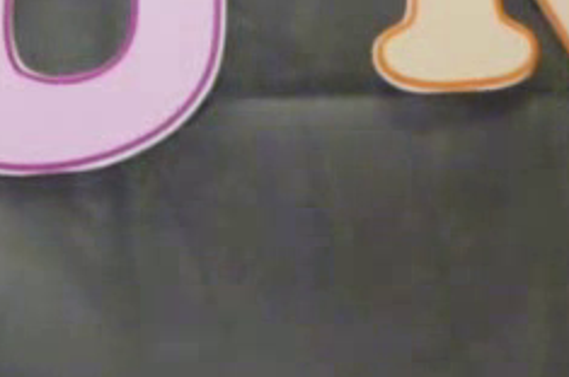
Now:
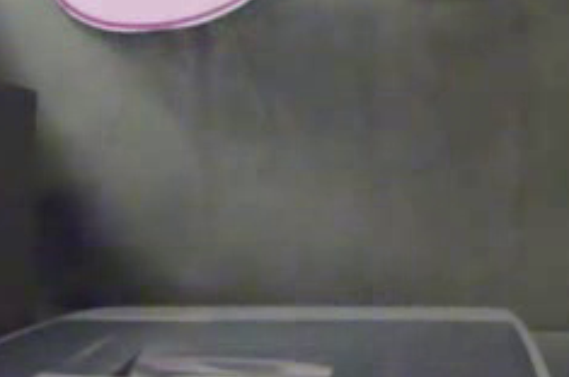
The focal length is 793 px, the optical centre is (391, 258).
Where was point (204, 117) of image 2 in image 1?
[124, 297]
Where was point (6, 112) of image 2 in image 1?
out of view
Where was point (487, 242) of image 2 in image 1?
out of view
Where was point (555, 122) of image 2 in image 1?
out of view
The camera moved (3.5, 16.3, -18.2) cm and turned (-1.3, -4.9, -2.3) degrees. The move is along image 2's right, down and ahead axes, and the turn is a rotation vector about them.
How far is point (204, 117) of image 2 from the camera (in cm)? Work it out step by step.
Match in image 1: (124, 297)
Lens distortion: too large to triangulate
Depth ≈ 72.0 cm
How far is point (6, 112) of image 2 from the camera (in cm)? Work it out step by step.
Match in image 1: out of view, so can't triangulate
Depth ≈ 55.2 cm
